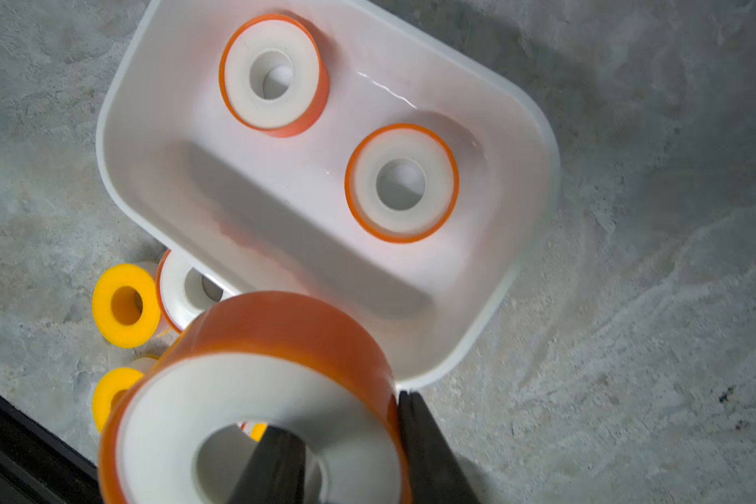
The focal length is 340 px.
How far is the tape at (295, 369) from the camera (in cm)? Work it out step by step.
Physical size ≈ 6.3 cm
Edges: (115, 408), (395, 408)
Apparent size = 395 - 115 = 280 px
Distance = focal length × physical size / apparent size = 340 × 6.3 / 280 = 7.7 cm
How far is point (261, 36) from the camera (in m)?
0.228
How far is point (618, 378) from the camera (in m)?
0.218
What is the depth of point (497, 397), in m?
0.230
